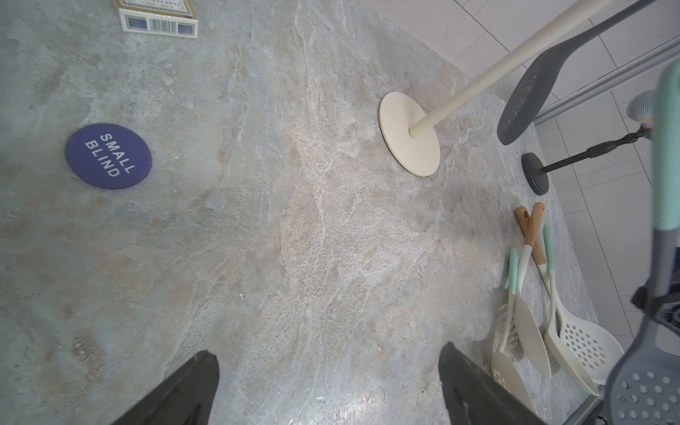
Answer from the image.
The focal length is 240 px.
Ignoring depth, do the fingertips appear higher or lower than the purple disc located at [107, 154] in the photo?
lower
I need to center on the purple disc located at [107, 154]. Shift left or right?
left
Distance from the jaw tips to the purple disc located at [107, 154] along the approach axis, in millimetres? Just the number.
112
